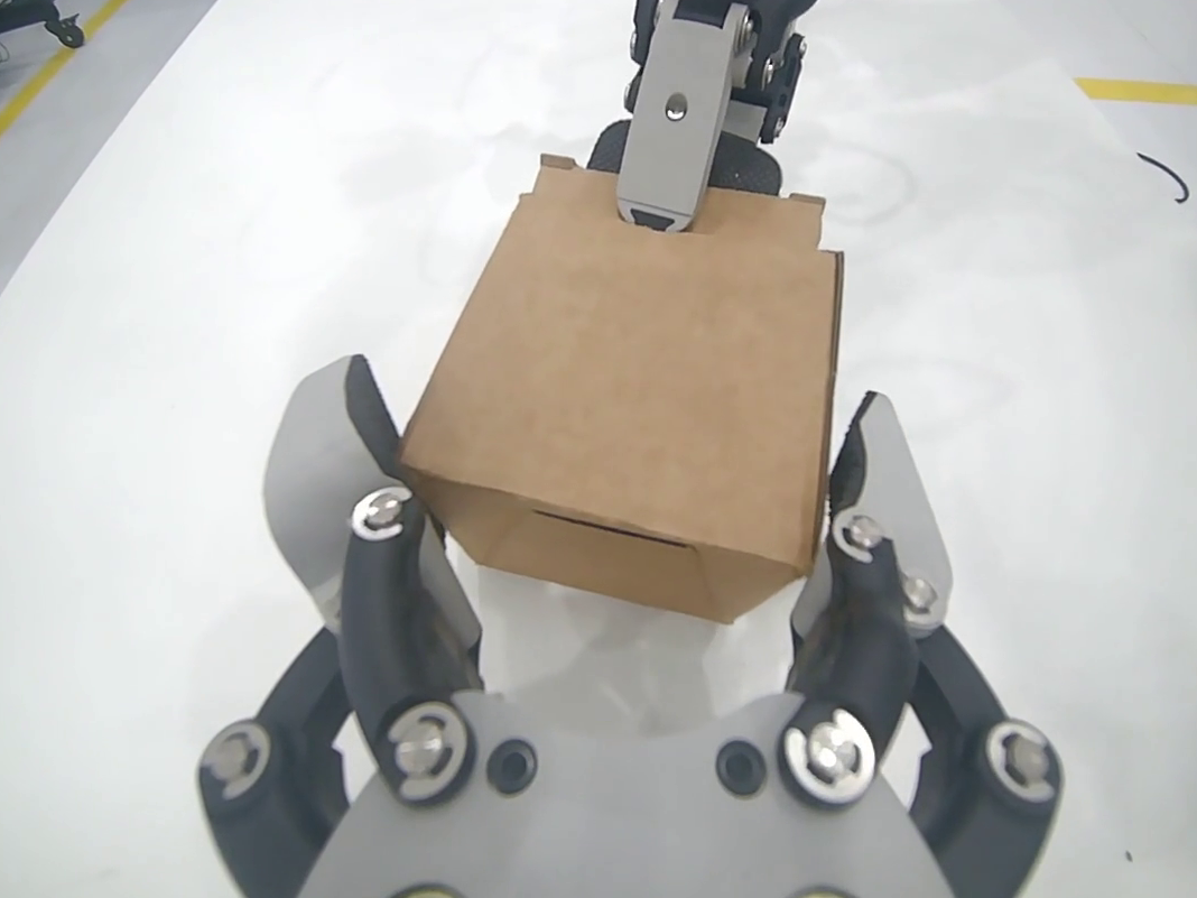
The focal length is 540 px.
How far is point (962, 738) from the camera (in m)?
0.069
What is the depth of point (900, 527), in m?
0.090
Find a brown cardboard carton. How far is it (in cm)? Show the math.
Pixel: (619, 423)
Endpoints: (441, 358), (828, 419)
Size in pixels = sqrt((828 - 441)^2 + (419 - 358)^2) = 392 px
Real size ≈ 7.8 cm
Depth = focal length * real size / size in pixels = 540 * 7.8 / 392 = 10.7 cm
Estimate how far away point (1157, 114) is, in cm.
132.7
